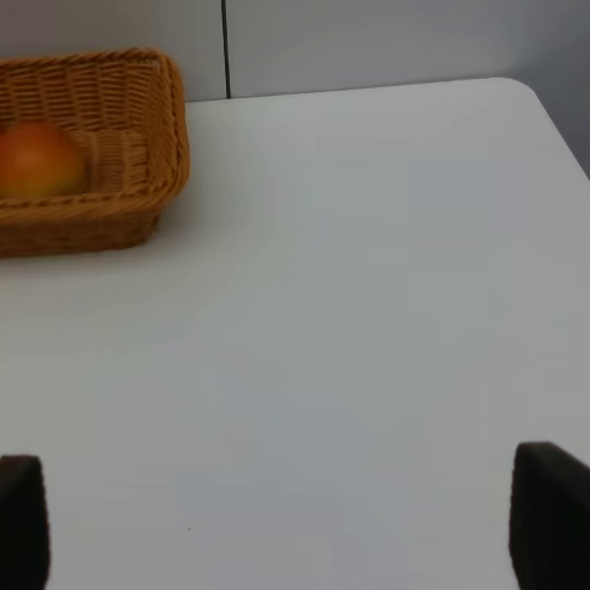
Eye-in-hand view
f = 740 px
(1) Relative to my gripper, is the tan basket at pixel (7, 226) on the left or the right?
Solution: left
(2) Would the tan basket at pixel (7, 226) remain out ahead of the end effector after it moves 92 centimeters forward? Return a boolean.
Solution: False
